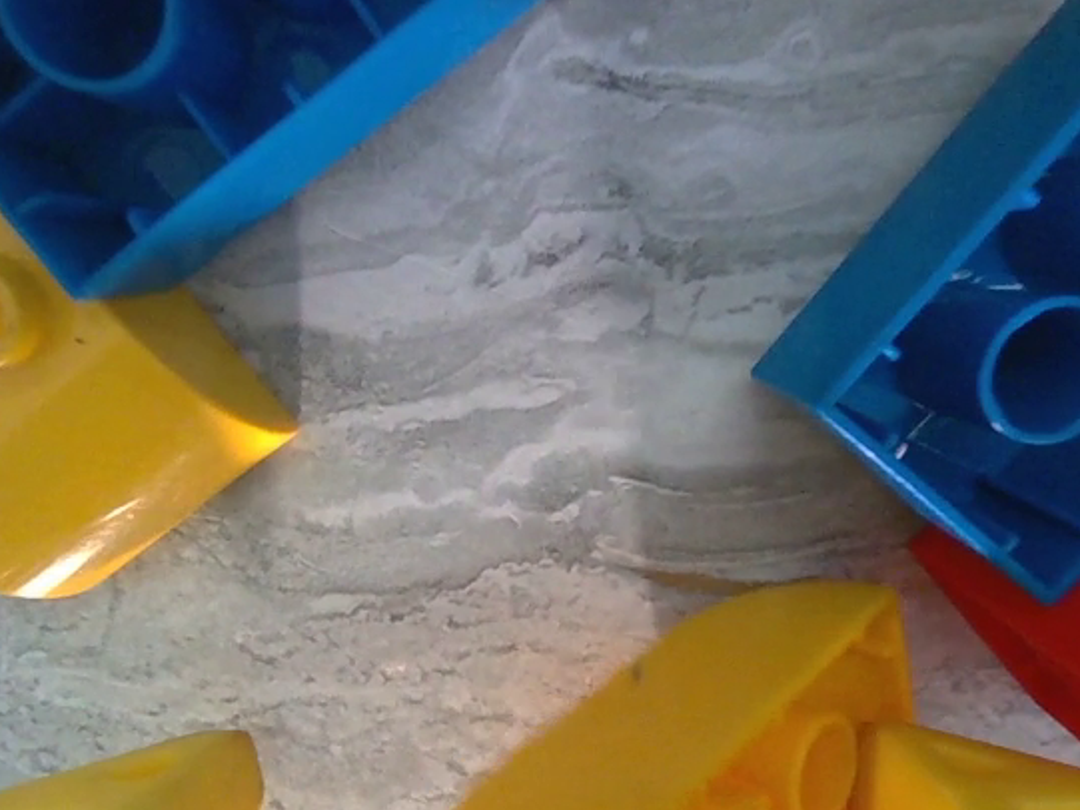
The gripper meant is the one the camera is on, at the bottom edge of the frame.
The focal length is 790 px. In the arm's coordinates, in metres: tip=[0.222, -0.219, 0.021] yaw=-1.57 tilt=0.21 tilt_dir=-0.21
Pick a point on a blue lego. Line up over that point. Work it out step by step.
Blue lego: at (983, 350)
Where the gripper would land: (546, 731)
Gap right in the image ≈ 0.038 m
Gap up in the image ≈ 0.050 m
Image right, in the arm's axes = (cos(yaw), sin(yaw)) = (cos(-1.57), sin(-1.57)) = (0.001, -1.000)
Image up, in the arm's axes = (-sin(yaw), cos(yaw)) = (1.000, 0.001)
Move = gap right × image right + gap up × image up = 0.038 × (0.001, -1.000) + 0.050 × (1.000, 0.001) = (0.050, -0.038) m
Target = tip + move = (0.222, -0.219) + (0.050, -0.038) = (0.272, -0.257) m
Length of the move = √(0.050² + (-0.038)²) = 0.063 m
Already lined up (within 0.02 m)? 0.063 ≥ 0.02, so no
